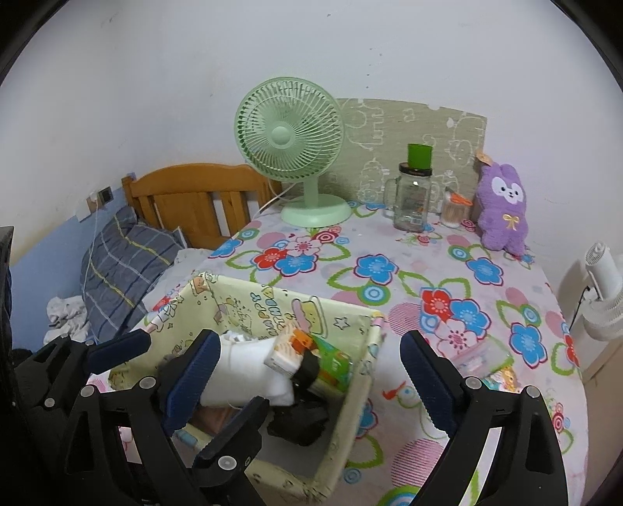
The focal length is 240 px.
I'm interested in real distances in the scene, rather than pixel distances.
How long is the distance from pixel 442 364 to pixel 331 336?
0.14m

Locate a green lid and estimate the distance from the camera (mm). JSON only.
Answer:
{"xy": [420, 157], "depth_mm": 399}

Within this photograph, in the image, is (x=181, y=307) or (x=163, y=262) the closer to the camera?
(x=181, y=307)

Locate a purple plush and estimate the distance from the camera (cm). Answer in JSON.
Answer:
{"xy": [502, 202], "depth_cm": 38.0}

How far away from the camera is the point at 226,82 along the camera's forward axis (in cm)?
54.3

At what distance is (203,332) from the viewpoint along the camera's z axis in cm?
10.4

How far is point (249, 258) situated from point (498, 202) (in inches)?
21.34

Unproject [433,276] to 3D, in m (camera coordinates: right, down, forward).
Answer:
(0.207, 0.017, 0.364)

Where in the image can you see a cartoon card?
[505, 378]

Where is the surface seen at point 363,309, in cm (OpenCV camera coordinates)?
(4.4, 3.5, 19.3)

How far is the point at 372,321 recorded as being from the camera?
185 mm

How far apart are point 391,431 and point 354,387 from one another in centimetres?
10.6

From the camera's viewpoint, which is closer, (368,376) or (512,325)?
(368,376)

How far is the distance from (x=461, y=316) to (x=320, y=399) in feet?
0.79

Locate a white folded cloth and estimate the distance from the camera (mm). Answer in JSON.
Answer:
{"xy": [249, 370], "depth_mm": 191}

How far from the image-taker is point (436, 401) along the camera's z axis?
0.232 ft

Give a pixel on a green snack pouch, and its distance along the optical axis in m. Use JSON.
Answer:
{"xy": [323, 358], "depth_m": 0.198}

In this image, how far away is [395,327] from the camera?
0.29 meters

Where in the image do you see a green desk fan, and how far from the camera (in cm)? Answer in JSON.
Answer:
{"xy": [296, 148], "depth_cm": 39.3}

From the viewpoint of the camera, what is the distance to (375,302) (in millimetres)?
330

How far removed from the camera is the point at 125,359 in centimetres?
11.7

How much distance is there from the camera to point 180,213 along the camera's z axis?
907 mm

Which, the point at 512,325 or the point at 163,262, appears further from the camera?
the point at 163,262
